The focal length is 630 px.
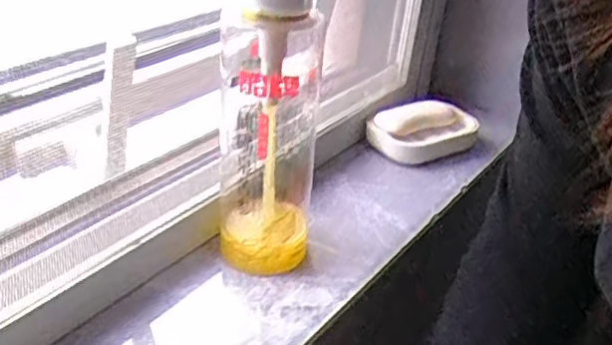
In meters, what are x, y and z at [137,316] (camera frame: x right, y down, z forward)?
(-0.114, 0.097, 0.427)

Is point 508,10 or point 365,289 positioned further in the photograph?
point 508,10

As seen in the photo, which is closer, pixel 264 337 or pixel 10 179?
pixel 264 337

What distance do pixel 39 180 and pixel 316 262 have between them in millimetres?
210

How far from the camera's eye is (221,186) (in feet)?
1.512

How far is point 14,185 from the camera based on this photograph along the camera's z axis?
456mm

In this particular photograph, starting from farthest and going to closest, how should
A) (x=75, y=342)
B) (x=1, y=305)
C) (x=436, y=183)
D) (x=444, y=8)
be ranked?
1. (x=444, y=8)
2. (x=436, y=183)
3. (x=75, y=342)
4. (x=1, y=305)

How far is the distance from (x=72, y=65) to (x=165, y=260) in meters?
0.151

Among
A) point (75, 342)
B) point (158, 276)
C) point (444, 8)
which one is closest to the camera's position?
point (75, 342)

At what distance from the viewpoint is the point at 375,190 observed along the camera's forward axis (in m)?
0.537

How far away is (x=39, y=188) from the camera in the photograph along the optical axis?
473mm

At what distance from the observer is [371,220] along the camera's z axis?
0.511 metres

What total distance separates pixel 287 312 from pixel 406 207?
0.158 m

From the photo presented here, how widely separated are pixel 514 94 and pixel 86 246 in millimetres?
452

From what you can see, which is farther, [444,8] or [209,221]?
[444,8]

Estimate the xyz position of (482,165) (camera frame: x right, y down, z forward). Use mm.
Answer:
(162, -7, 583)

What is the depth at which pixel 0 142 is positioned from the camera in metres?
0.404

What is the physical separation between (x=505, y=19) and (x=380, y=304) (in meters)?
0.335

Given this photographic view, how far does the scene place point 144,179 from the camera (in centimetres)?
49.5

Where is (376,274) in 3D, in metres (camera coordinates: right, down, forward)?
(0.051, 0.073, 0.456)

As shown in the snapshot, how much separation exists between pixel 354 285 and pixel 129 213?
0.525ft

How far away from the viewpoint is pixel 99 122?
1.578 ft

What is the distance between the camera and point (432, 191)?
54.3 centimetres
